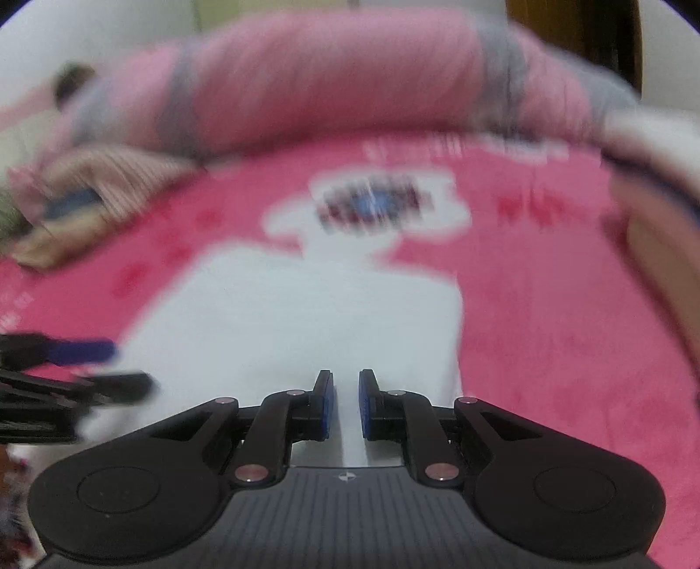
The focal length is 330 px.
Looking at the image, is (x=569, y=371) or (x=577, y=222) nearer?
(x=569, y=371)

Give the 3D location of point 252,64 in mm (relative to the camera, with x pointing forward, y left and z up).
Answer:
(453, 170, 422)

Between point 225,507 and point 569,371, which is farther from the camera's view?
point 569,371

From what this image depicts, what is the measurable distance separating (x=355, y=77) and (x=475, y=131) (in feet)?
0.901

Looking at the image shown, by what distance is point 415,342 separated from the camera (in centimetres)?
15.3

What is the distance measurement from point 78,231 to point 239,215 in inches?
11.74

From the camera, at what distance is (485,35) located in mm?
431

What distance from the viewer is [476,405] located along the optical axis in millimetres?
88

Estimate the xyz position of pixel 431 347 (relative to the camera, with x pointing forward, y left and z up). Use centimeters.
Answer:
(15.1, -3.9, -2.2)

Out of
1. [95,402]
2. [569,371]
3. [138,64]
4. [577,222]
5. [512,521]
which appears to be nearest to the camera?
[512,521]

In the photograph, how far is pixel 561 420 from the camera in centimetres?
15.2

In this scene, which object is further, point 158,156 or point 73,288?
point 158,156

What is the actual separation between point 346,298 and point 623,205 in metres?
0.343

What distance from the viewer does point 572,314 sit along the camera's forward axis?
214mm

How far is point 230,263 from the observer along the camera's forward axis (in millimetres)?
270

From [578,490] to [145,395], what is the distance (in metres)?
0.192

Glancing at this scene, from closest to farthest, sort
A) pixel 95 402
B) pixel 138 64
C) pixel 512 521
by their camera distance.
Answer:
pixel 512 521 < pixel 95 402 < pixel 138 64

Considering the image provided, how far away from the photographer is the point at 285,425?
77 mm

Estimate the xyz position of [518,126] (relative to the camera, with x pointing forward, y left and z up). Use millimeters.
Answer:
(556, -361, 371)

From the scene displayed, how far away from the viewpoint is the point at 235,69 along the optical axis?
46.0 cm

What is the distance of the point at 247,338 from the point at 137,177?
51.5 cm

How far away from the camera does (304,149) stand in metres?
0.565

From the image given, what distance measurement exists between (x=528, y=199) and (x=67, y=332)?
58.4 cm
